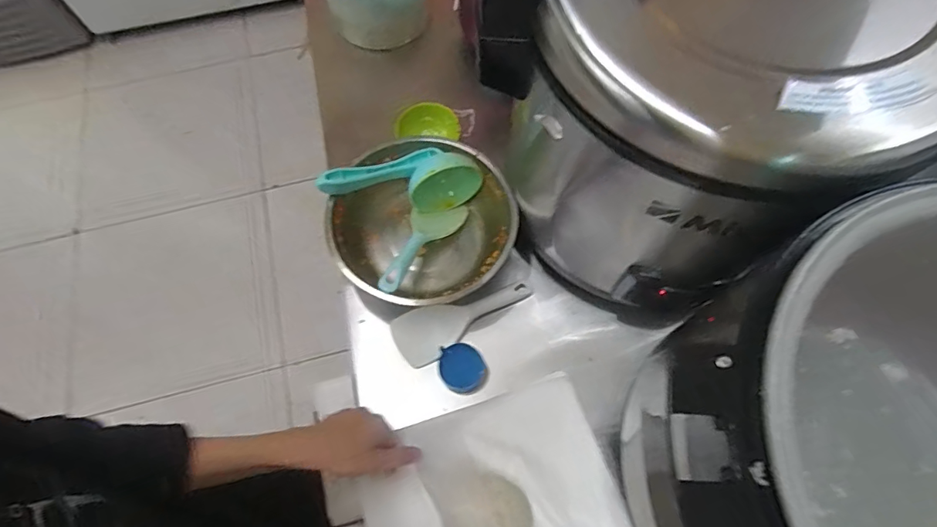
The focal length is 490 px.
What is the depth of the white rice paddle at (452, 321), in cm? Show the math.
Edges: (398, 348), (526, 284)
Physical size ≈ 18.1 cm
Apparent size = √((526 - 398)² + (348 - 284)²) = 143 px
Distance = focal length · physical size / apparent size = 490 · 18.1 / 143 = 62.0 cm
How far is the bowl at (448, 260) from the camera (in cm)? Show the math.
Edges: (324, 222), (519, 223)
Physical size ≈ 25.8 cm
Apparent size = √((519 - 324)² + (223 - 222)²) = 195 px
Distance = focal length · physical size / apparent size = 490 · 25.8 / 195 = 64.8 cm
